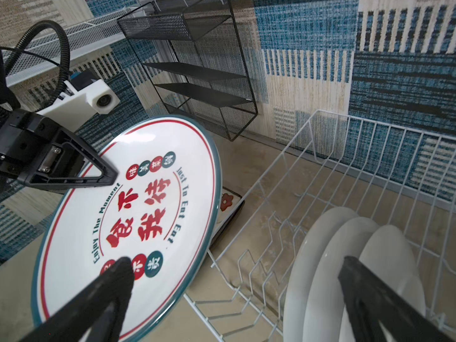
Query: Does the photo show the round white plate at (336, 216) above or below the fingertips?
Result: Above
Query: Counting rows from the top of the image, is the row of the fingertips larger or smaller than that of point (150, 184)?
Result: Larger
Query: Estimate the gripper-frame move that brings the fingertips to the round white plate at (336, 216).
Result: Right 0.121 meters, then down 0.097 meters, then forward 0.140 meters
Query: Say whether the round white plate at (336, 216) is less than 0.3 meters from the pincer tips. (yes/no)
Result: Yes
